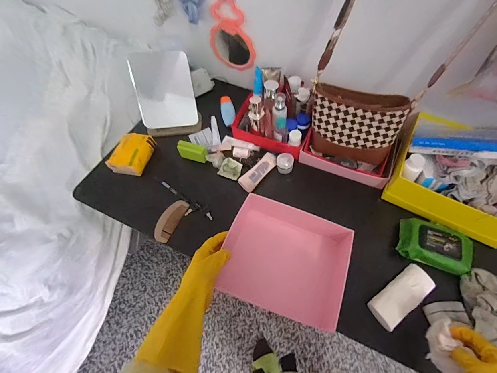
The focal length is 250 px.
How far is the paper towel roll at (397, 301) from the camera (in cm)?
56.1
